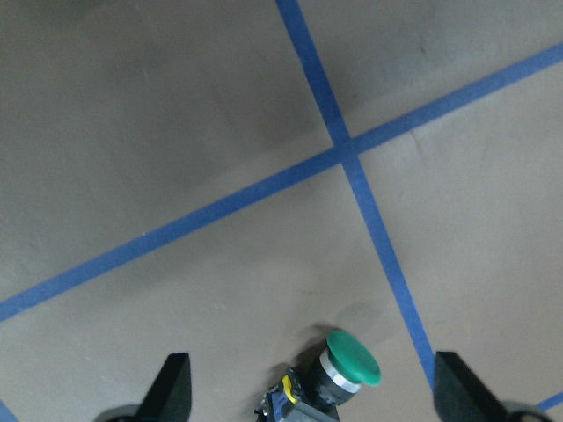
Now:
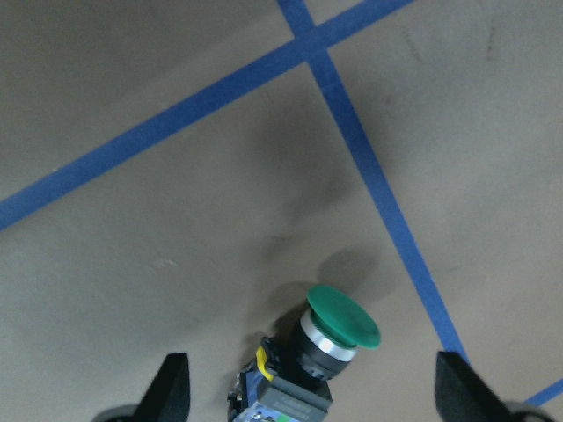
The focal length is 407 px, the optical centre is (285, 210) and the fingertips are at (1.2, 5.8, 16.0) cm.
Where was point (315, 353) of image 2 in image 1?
[330, 385]
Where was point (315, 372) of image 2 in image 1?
[329, 399]
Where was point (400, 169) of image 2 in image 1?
[406, 245]
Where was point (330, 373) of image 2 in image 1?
[340, 401]
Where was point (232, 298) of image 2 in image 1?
[266, 336]
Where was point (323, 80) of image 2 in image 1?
[352, 177]
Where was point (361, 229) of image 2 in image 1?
[372, 287]
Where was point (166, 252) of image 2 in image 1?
[220, 298]
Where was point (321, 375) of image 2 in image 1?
[333, 402]
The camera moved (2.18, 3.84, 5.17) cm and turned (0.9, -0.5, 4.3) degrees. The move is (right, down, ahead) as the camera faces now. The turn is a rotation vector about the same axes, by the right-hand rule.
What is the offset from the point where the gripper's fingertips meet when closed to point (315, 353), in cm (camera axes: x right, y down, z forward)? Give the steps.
Same point in image 1: (330, 385)
Lens distortion: small
With the camera's turn undone = (330, 385) rotated by (-0.9, 0.5, -4.3) degrees = (347, 389)
Disparity in y = 389 − 353 = 36 px
Pixels from centre = 389 − 210 = 179 px
Depth = (focal length × move down − pixels from centre × move ahead) ÷ disparity = (407 × 3.84 − 179 × 5.17) ÷ 36 = (1562.88 − 925.43) ÷ 36 = 637.45 ÷ 36 = 17.7 cm
Right of the camera = (x − centre x) × depth ÷ focal length = (315 − 285) × 17.7 ÷ 407 = 1.3 cm
Down from the camera = (y − centre y) × depth ÷ focal length = (353 − 210) × 17.7 ÷ 407 = 6.2 cm
From the fingertips = (right, down, depth) − fingertips = (1.3, 6.2, 17.7) − (1.2, 5.8, 16.0) = (0.1, 0.4, 1.7) cm
If I closed now, would that point be between the fingertips? no
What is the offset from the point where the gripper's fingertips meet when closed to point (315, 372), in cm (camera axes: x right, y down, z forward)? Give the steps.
Same point in image 1: (329, 399)
Lens distortion: small
With the camera's turn undone = (329, 399) rotated by (-0.9, 0.5, -4.3) degrees = (347, 403)
Disparity in x = 347 − 315 = 32 px
Pixels from centre = 347 − 285 = 62 px
Depth = (focal length × move right − pixels from centre × move ahead) ÷ disparity = (407 × 2.18 − 62 × 5.17) ÷ 32 = (887.26 − 320.54) ÷ 32 = 566.72 ÷ 32 = 17.7 cm
Right of the camera = (x − centre x) × depth ÷ focal length = (315 − 285) × 17.7 ÷ 407 = 1.3 cm
Down from the camera = (y − centre y) × depth ÷ focal length = (372 − 210) × 17.7 ÷ 407 = 7.0 cm
From the fingertips = (right, down, depth) − fingertips = (1.3, 7.0, 17.7) − (1.2, 5.8, 16.0) = (0.1, 1.2, 1.7) cm
If I closed now, would that point be between the fingertips? no
